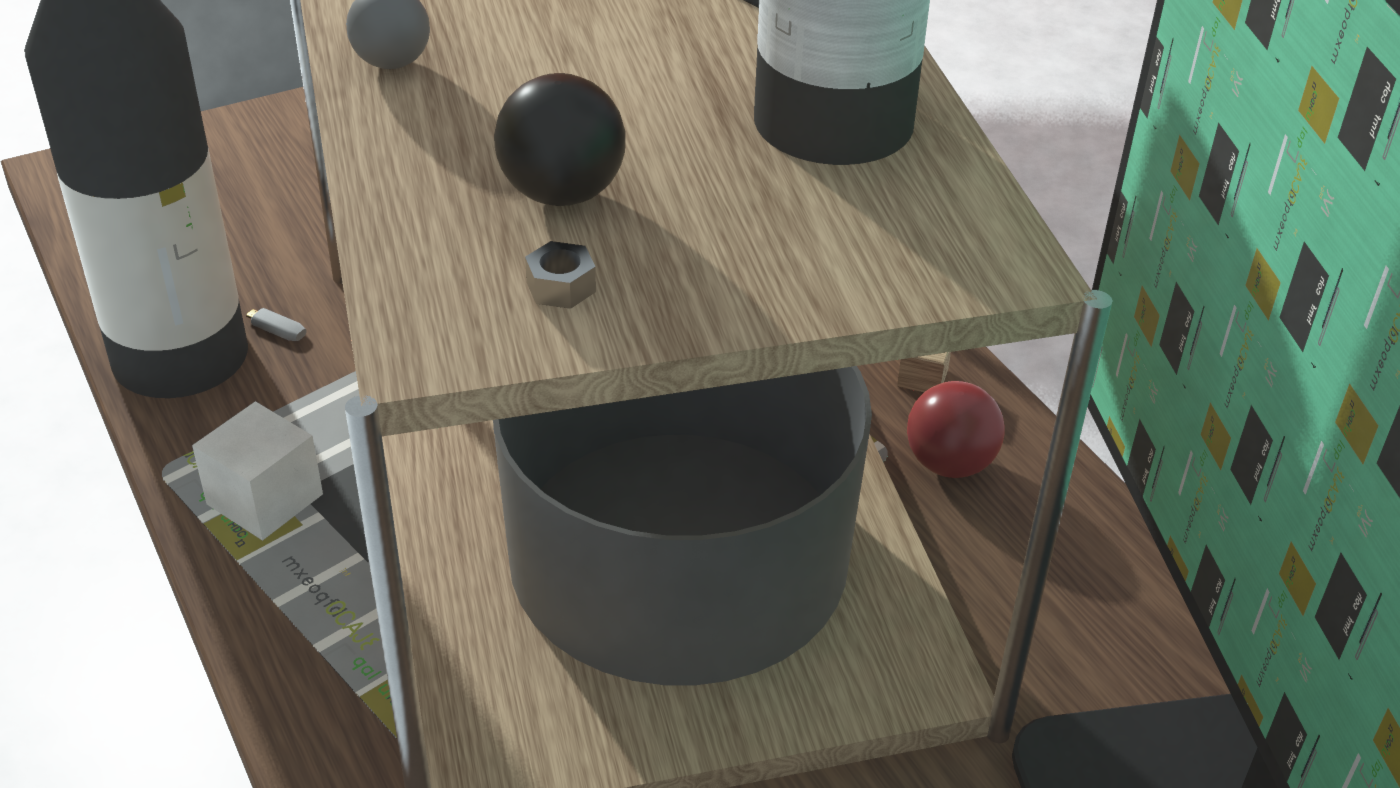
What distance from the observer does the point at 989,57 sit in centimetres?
268.4

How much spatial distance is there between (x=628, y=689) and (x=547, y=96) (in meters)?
0.338

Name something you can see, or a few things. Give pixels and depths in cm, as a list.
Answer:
- ball (388,31): 79.5 cm
- pot (687,488): 99.7 cm

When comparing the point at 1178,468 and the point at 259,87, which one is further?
the point at 259,87

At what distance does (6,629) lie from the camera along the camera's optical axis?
1762 millimetres

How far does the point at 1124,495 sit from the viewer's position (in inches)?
40.61

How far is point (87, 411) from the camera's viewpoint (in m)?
2.016

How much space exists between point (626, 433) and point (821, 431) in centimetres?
12.7

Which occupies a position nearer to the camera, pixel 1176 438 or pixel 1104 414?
pixel 1176 438

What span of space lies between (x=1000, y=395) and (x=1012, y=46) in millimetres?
1736

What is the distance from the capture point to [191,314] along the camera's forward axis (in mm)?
1043

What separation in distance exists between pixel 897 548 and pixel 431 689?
277 mm

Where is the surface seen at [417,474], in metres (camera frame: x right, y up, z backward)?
(-0.169, -0.048, -1.007)

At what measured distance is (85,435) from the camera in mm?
1985

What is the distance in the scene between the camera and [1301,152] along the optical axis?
684 mm

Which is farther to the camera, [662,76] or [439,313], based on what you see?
[662,76]

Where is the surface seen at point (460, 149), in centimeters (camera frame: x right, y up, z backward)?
(-11.0, 11.2, -77.2)

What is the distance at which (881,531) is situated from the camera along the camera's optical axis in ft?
3.216
